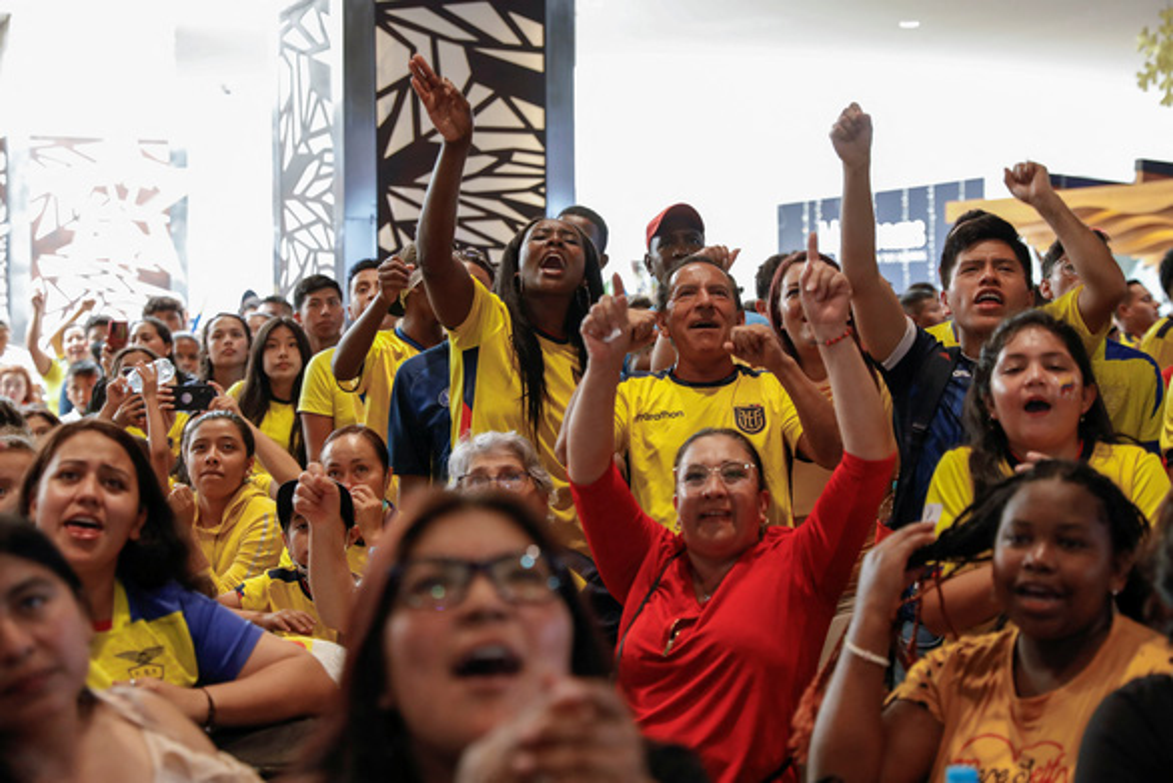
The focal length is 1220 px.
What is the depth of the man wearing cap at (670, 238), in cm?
441.4
